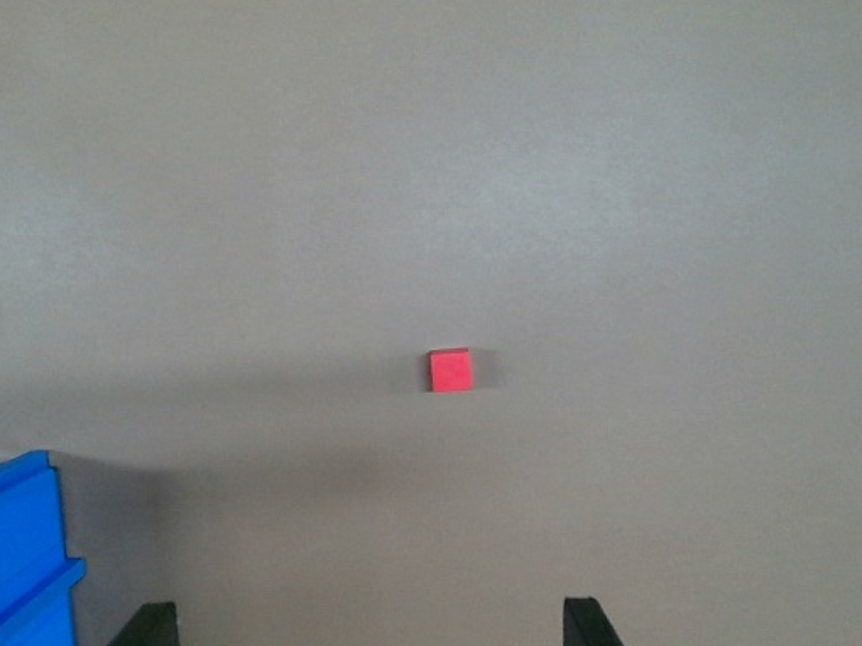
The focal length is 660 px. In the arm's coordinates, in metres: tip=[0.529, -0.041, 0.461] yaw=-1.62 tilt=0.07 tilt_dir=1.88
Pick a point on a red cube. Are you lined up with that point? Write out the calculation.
Red cube: at (450, 366)
Going straight down, the gripper lands at: (429, 371)
Error right in the picture ≈ 0.019 m
Error up in the picture ≈ 0.005 m
Picture right, in the arm's axes = (cos(yaw), sin(yaw)) = (cos(-1.62), sin(-1.62)) = (-0.049, -0.999)
Picture up, in the arm's axes = (-sin(yaw), cos(yaw)) = (0.999, -0.049)
Move = error right * picture right + error up * picture up = 0.019 * (-0.049, -0.999) + 0.005 * (0.999, -0.049) = (0.004, -0.019) m
New position = tip + move = (0.529, -0.041) + (0.004, -0.019) = (0.533, -0.060) m
Length of the move = sqrt(0.004^2 + (-0.019)^2) = 0.019 m
Lined up (within 0.02 m)? 0.019 < 0.02, so yes
